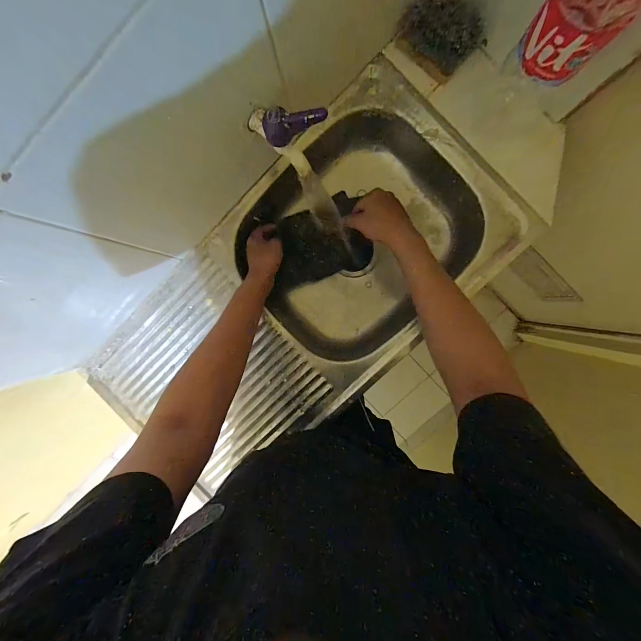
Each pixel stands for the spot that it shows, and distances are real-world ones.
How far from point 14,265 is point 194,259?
0.770 ft

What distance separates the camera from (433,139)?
49.2 centimetres

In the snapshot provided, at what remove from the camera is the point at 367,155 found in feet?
1.889

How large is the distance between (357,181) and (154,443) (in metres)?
0.578

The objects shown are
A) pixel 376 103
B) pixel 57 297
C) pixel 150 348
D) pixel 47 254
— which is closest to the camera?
pixel 47 254

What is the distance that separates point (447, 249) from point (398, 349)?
0.246 meters

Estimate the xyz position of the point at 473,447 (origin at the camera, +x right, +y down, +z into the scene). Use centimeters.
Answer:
(17.3, 14.4, 32.5)

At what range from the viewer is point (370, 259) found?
636mm

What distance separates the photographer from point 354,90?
0.496 metres

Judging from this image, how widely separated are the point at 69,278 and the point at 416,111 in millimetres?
626

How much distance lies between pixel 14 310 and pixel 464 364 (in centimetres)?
61.4

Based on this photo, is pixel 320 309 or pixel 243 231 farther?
pixel 320 309

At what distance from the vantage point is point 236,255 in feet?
1.783

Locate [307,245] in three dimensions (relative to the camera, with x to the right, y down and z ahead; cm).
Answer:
(-2.7, -16.1, 61.2)

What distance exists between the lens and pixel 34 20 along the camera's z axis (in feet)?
1.244

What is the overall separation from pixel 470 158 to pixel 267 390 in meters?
0.540

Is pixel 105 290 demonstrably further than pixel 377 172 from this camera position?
No

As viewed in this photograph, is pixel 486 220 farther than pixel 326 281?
No

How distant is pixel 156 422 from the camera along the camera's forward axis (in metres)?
0.347

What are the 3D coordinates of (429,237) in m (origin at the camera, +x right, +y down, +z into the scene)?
(0.228, -0.174, 0.601)

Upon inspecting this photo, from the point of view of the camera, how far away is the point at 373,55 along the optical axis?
0.474 meters

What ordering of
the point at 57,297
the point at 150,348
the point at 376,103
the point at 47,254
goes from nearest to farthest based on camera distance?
the point at 47,254, the point at 57,297, the point at 376,103, the point at 150,348

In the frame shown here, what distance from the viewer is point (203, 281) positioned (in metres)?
0.539
